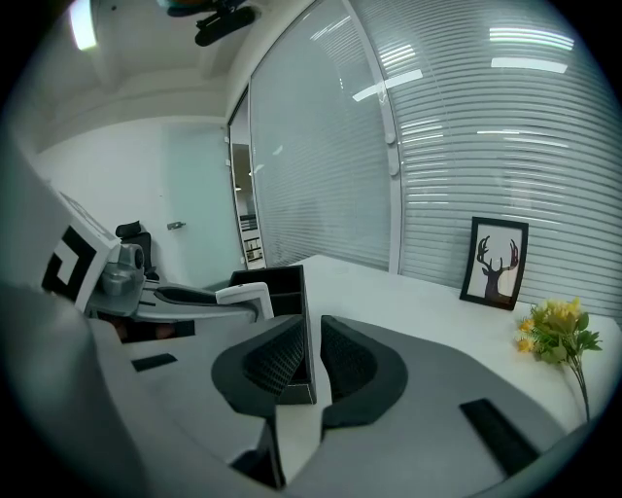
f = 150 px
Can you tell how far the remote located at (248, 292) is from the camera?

14 cm.

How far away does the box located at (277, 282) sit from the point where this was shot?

26 cm.

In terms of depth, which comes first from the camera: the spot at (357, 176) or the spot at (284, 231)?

The spot at (357, 176).

